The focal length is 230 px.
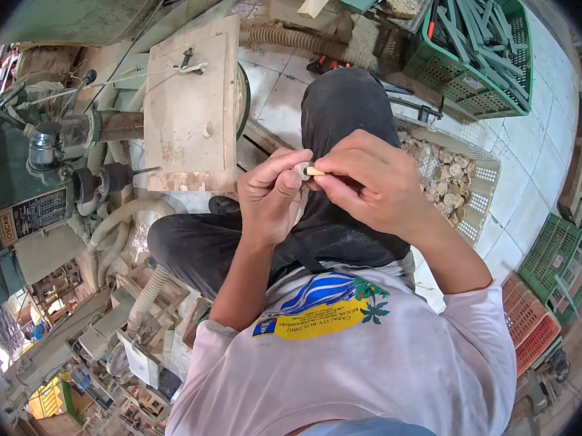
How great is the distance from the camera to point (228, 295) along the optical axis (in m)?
0.326

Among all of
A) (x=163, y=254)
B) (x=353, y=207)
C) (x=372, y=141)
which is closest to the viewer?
(x=372, y=141)

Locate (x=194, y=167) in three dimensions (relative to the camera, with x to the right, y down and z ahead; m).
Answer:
(-0.188, -0.099, 0.406)

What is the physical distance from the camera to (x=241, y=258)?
0.967ft

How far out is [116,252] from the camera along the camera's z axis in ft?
4.298

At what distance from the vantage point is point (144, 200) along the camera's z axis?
1.096 metres

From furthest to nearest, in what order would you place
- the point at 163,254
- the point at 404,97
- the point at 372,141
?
the point at 404,97 → the point at 163,254 → the point at 372,141

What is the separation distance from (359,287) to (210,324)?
25.1 centimetres

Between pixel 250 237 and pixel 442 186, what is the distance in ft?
2.588

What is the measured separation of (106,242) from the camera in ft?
4.104

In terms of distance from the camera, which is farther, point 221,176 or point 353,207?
point 221,176

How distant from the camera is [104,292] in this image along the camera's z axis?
148.3 cm

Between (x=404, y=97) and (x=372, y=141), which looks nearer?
(x=372, y=141)

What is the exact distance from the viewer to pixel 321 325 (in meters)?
0.260

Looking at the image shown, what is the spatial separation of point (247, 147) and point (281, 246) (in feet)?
1.790

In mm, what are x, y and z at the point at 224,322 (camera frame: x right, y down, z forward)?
(-116, 183, 350)

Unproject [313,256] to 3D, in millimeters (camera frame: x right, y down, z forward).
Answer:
(38, 67, 381)

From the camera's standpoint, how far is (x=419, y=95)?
66.9 centimetres

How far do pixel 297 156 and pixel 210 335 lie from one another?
304 millimetres

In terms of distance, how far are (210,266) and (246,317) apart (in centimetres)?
16.3

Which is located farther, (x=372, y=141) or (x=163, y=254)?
(x=163, y=254)

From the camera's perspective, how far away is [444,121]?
67.0 centimetres

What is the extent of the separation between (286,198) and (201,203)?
90.2 cm
